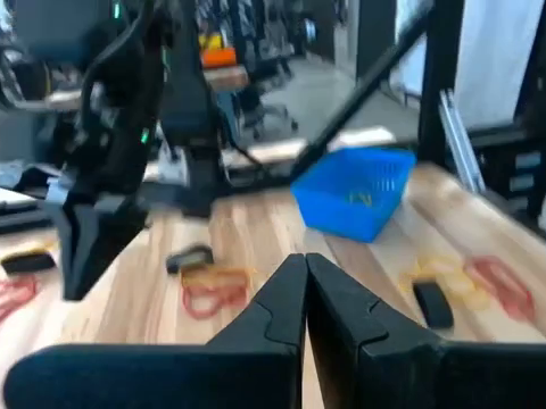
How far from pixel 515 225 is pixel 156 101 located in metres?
0.423

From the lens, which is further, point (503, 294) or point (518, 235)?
point (518, 235)

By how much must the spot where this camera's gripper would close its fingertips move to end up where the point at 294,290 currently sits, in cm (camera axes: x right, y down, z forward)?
(-0.6, -0.2, -3.1)

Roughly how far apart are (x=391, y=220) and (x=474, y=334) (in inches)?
7.26

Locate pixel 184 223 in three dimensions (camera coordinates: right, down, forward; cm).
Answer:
(-12.3, 2.6, 51.7)

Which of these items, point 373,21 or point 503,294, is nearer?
point 503,294

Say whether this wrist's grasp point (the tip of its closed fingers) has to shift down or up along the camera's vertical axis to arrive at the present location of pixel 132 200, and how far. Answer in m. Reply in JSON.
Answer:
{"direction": "up", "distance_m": 0.023}

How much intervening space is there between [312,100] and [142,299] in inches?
144.41

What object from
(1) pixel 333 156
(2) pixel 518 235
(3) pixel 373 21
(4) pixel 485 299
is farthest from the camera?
(3) pixel 373 21

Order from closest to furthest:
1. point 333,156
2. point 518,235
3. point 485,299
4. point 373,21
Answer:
1. point 485,299
2. point 518,235
3. point 333,156
4. point 373,21

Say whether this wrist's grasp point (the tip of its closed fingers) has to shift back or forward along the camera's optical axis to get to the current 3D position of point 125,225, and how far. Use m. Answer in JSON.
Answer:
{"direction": "forward", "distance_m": 0.184}

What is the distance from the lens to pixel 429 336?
61mm

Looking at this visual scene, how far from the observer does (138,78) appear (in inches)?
11.20

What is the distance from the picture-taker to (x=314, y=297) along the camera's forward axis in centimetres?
8.5

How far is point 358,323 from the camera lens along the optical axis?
0.065m

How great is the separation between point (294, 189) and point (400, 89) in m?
3.543

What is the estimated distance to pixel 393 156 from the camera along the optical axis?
0.507 meters

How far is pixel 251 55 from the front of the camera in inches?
68.37

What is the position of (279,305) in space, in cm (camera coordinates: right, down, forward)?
(0.1, 2.0, 7.1)

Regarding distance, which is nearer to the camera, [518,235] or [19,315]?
[19,315]

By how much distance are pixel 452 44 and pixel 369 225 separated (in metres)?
0.300

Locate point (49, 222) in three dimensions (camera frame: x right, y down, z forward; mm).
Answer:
(-327, 26, 537)

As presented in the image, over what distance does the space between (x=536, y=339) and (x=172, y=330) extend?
0.319m

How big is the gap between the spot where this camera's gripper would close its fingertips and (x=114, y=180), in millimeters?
216

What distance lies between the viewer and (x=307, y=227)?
0.476m

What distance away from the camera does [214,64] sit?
1.607 meters

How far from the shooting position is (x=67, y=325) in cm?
36.8
